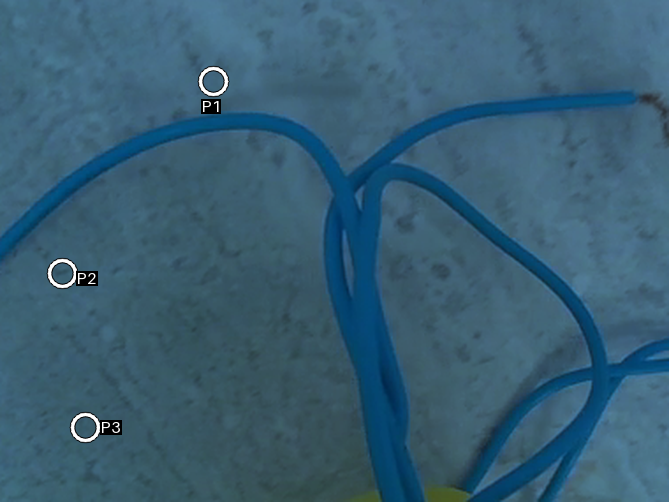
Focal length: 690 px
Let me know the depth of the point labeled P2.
Its depth is about 9 cm.

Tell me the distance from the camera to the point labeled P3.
Roughly 9 cm from the viewpoint.

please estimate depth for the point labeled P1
It's roughly 9 cm from the lens.

